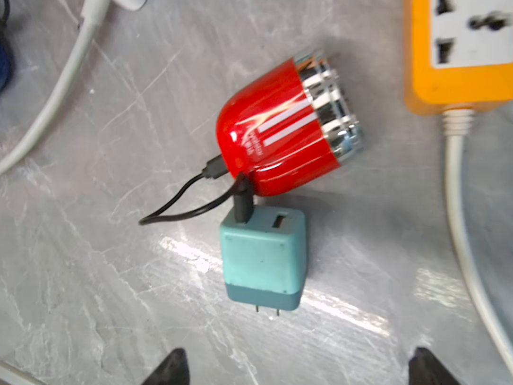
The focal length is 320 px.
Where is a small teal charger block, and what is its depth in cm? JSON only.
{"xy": [264, 259], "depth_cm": 15.6}
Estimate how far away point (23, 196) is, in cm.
22.7
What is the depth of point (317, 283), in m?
0.19
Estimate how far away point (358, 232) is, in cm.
18.1
